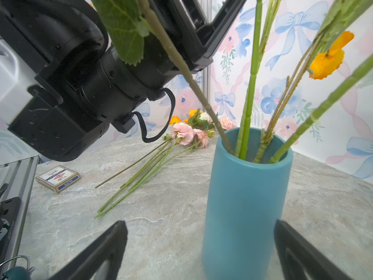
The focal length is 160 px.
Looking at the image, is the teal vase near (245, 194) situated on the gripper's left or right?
right
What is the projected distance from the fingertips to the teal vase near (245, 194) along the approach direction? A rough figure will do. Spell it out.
forty-one millimetres
